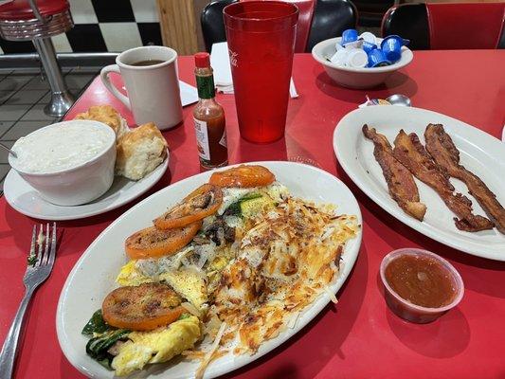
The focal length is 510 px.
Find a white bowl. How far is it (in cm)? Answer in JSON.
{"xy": [76, 175], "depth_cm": 53.4}
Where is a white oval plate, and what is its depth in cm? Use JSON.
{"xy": [89, 209], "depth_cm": 56.0}
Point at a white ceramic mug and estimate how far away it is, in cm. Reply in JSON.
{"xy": [149, 85], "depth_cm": 65.5}
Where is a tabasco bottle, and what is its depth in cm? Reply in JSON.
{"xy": [208, 117], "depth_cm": 58.8}
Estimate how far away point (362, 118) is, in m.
0.679
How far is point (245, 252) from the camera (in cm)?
48.7
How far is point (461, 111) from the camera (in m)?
0.740
